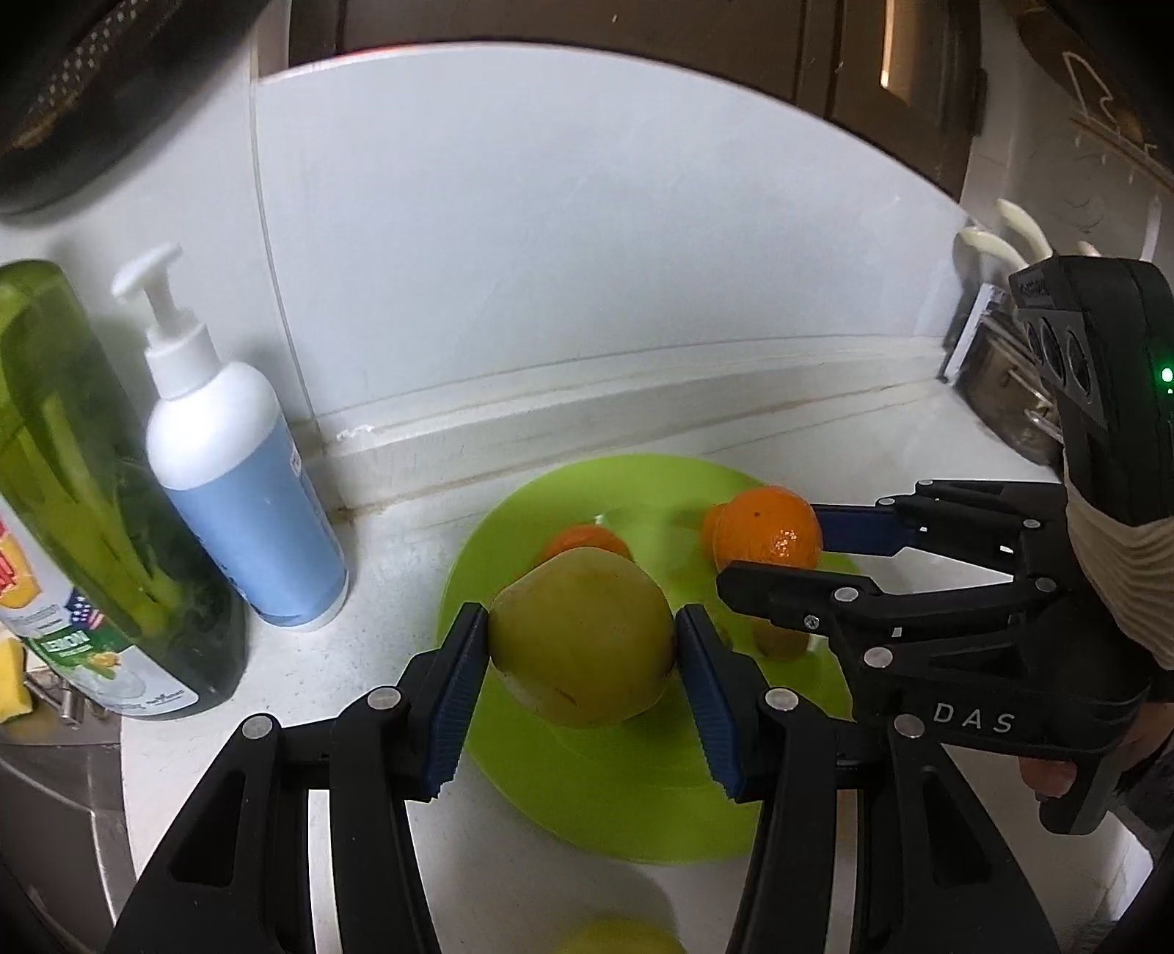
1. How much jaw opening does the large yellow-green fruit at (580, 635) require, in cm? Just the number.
4.5
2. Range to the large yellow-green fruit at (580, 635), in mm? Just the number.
98
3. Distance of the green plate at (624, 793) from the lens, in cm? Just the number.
14.7
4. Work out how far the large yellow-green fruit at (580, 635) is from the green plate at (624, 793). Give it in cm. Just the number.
9.8
